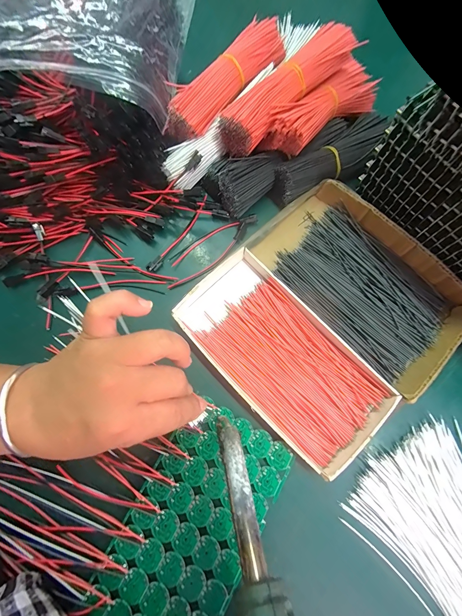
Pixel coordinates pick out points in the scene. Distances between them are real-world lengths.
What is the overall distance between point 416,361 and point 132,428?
0.24 meters

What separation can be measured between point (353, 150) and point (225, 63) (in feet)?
0.48

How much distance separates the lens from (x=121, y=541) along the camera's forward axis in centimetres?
22.0

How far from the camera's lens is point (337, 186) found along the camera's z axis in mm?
275

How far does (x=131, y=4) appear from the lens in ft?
0.77

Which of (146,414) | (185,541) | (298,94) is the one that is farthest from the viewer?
(298,94)

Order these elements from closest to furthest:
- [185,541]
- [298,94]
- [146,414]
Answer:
[146,414] < [185,541] < [298,94]

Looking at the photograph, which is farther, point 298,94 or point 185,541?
point 298,94

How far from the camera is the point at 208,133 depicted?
10.47 inches

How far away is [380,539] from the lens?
22.9 cm

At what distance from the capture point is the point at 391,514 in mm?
230

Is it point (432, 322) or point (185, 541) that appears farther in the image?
point (432, 322)

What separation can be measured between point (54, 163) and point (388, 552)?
17.73 inches

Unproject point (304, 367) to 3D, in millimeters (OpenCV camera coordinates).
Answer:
(65, 52, 250)

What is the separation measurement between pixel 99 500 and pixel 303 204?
0.33 m

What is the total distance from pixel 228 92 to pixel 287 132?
0.258 feet

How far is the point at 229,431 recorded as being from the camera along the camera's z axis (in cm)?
20.7

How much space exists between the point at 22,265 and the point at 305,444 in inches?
12.09

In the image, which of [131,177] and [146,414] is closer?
[146,414]

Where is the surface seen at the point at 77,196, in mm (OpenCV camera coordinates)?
(-153, -112, 283)

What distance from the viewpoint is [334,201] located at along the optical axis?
286 mm

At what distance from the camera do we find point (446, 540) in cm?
22.4

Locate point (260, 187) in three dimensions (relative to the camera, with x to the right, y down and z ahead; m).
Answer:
(0.029, -0.117, 0.276)
